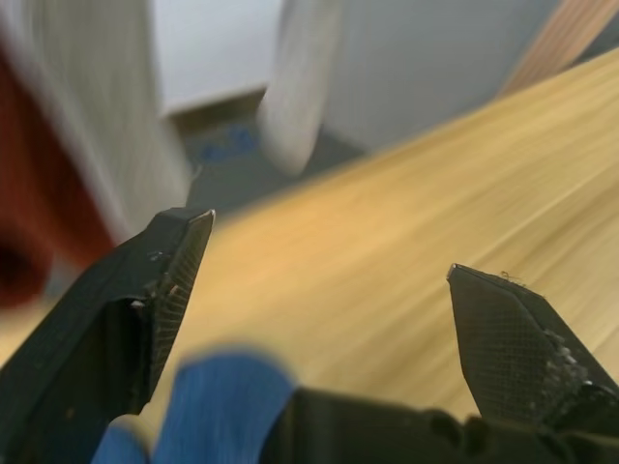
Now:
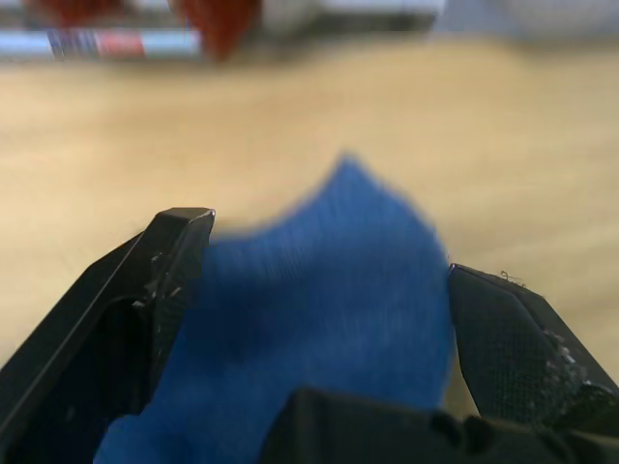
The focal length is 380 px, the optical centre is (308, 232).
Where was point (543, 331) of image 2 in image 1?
on the gripper
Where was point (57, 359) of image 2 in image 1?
on the gripper
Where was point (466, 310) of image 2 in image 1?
on the gripper
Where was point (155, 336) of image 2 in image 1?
on the gripper
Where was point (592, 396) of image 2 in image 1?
on the gripper
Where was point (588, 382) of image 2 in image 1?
on the gripper
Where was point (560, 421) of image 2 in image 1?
on the gripper
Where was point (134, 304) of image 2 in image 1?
on the gripper
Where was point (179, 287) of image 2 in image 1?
on the gripper
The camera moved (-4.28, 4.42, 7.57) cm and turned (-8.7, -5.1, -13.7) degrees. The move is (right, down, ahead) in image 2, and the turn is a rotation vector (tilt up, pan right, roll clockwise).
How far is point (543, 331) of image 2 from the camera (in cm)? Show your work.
Match in image 1: it moves with the camera, so can't triangulate
Estimated depth ≈ 6.8 cm
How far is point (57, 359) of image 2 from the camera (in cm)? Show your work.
Match in image 1: it moves with the camera, so can't triangulate
Estimated depth ≈ 5.3 cm
